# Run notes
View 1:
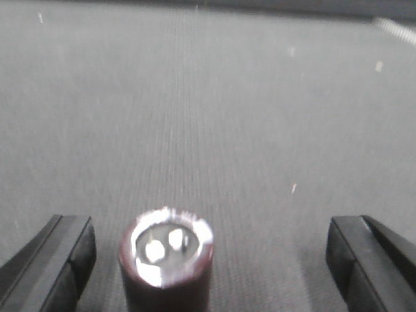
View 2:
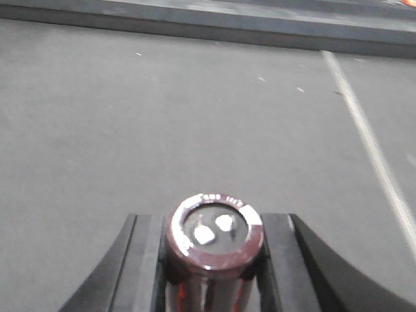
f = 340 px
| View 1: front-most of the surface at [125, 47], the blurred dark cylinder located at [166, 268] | blurred dark cylinder located at [166, 268] |
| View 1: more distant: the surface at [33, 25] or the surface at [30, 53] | surface at [33, 25] |
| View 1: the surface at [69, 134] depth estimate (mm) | 217 |
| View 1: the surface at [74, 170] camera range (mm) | 191 |
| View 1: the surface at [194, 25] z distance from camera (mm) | 454 |
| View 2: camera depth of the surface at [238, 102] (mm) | 736 |
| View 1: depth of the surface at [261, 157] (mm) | 228 |
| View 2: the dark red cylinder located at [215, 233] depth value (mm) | 104 |
